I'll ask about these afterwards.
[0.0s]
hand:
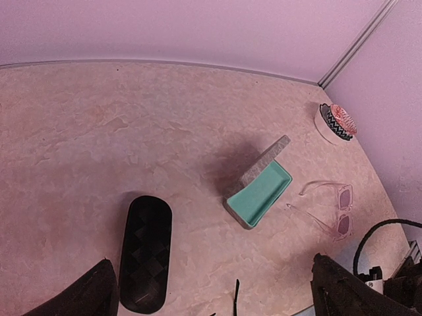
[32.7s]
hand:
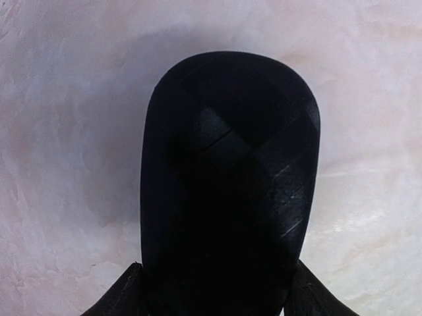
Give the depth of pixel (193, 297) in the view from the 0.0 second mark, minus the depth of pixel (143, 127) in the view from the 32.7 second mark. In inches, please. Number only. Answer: 6.4
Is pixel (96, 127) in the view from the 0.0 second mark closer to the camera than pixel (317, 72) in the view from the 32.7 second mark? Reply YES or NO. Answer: NO
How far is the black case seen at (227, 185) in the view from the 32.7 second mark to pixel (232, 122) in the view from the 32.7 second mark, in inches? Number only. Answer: 0.7
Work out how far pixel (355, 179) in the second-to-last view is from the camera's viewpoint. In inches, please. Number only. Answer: 23.3
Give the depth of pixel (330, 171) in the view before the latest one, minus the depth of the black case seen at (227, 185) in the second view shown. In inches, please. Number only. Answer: 19.2
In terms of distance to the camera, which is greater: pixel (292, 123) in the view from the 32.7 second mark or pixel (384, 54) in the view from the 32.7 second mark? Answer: pixel (384, 54) in the view from the 32.7 second mark
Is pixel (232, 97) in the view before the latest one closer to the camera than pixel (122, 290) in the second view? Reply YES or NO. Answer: NO
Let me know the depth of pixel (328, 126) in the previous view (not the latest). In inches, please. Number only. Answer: 23.6
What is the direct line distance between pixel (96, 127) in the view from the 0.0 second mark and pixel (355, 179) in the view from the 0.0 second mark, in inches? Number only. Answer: 26.4
